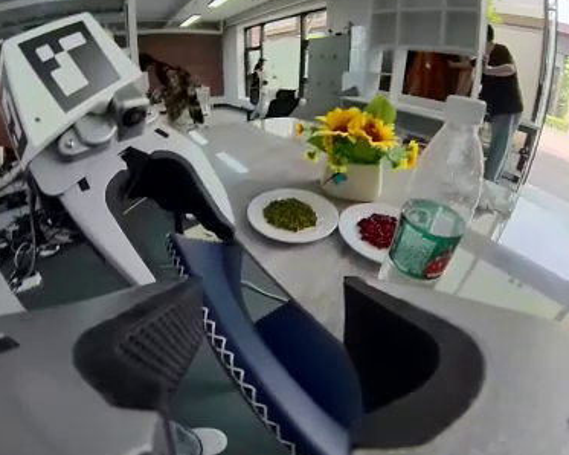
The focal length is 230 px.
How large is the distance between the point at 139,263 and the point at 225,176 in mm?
442

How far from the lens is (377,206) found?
1.374 feet

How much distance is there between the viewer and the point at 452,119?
0.499ft

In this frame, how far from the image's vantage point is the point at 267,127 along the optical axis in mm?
945

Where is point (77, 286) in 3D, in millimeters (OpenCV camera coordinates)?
(-1131, 401, 1035)

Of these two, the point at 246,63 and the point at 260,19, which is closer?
the point at 260,19

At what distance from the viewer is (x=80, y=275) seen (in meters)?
1.089

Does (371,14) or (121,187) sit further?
(371,14)

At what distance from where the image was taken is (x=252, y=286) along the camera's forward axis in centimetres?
121.1

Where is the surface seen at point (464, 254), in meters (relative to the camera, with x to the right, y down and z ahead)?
(0.295, 0.058, 0.341)

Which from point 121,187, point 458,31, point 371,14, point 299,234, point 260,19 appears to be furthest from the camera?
point 260,19

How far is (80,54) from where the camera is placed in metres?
0.082

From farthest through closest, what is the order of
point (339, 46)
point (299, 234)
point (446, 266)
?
point (339, 46), point (299, 234), point (446, 266)

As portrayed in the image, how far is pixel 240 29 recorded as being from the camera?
439.7cm

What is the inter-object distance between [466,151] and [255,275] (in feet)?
3.918

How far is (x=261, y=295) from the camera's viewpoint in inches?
46.19

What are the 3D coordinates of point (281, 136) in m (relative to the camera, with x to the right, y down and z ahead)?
(-0.009, -0.342, 0.824)

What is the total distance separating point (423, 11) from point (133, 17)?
2.275 meters

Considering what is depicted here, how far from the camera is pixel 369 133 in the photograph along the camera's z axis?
0.389 m

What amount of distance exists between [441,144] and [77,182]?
27.7 cm

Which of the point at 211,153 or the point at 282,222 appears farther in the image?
the point at 211,153

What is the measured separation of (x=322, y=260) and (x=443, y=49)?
6.770 feet

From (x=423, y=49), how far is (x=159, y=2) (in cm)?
510.9
